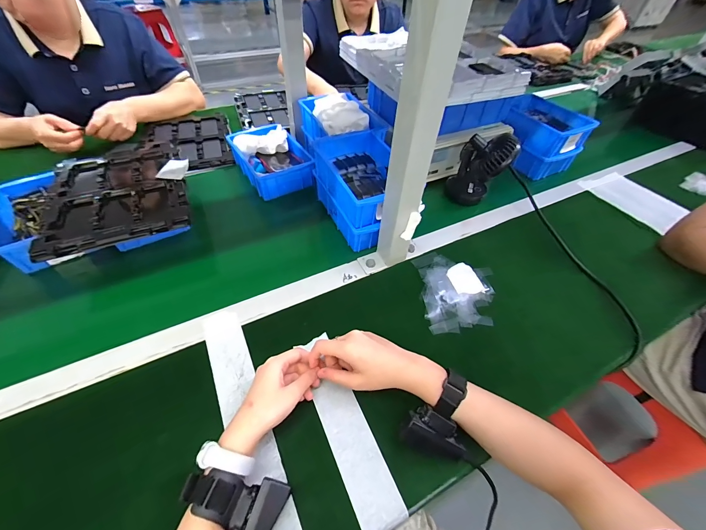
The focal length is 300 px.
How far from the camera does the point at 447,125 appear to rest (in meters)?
0.711

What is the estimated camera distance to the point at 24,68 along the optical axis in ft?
2.502

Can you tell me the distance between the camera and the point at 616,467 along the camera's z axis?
1020 millimetres

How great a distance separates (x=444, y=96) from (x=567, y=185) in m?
0.892

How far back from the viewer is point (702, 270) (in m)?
0.704

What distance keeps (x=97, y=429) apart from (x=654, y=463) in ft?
4.695

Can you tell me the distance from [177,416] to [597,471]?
0.498 m

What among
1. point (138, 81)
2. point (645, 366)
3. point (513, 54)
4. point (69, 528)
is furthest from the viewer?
point (513, 54)

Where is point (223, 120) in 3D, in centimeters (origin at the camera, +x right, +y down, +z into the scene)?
(-38.1, -42.4, 89.0)

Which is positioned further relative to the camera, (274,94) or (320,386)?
(274,94)

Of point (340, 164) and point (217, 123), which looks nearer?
point (340, 164)

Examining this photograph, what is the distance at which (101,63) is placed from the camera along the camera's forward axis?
0.815m

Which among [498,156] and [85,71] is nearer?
[498,156]

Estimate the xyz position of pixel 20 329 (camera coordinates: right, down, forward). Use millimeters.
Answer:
(-575, 111, 525)

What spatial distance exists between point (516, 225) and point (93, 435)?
755 mm

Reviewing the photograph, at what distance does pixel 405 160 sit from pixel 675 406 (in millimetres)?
991

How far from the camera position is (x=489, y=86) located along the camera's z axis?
57.9 centimetres

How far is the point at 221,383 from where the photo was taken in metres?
0.406

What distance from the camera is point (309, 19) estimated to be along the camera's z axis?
1.077m

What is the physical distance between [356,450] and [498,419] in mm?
174

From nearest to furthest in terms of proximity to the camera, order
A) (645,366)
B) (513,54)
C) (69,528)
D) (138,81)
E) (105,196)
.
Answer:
1. (69,528)
2. (105,196)
3. (645,366)
4. (138,81)
5. (513,54)

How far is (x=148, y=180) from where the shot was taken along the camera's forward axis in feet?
1.933

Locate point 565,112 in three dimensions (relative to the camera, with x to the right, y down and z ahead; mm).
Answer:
(554, -396, 790)
